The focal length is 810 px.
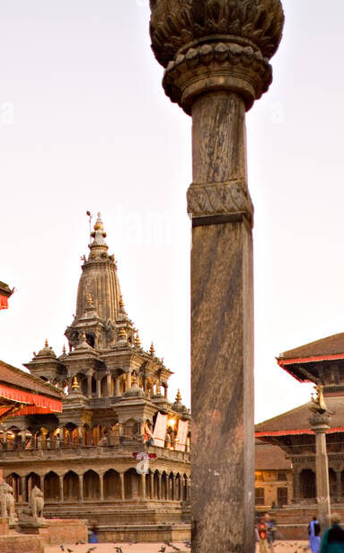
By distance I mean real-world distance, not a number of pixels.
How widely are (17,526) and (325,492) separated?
11.1m

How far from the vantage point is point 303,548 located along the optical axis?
33.3m

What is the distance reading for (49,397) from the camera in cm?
2882

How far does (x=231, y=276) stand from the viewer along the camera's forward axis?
922 cm

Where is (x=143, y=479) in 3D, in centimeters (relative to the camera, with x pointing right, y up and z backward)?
(-176, -1234, -4941)

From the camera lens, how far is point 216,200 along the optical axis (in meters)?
9.39

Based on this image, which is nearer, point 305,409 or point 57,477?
point 305,409

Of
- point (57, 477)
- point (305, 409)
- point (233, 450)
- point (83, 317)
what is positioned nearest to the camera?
point (233, 450)

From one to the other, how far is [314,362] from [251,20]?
3824 centimetres

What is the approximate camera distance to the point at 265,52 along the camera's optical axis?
1016 centimetres

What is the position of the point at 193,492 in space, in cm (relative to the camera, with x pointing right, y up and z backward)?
(24, -239, -903)

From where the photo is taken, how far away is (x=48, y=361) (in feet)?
196

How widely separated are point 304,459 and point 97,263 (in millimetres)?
30033

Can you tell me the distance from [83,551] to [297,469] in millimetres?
17997

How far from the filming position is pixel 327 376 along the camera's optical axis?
153 feet

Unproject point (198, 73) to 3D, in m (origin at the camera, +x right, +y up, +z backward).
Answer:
(0.32, 2.42, -9.70)

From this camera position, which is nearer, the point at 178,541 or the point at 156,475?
the point at 178,541

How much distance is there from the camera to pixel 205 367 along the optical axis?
9180mm

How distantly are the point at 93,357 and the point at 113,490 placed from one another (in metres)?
12.1

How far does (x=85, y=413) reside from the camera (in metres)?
56.5

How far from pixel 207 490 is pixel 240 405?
40.6 inches

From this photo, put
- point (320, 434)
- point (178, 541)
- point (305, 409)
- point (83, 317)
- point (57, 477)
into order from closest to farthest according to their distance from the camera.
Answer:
point (320, 434)
point (178, 541)
point (305, 409)
point (57, 477)
point (83, 317)

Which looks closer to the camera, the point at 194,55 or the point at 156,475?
the point at 194,55
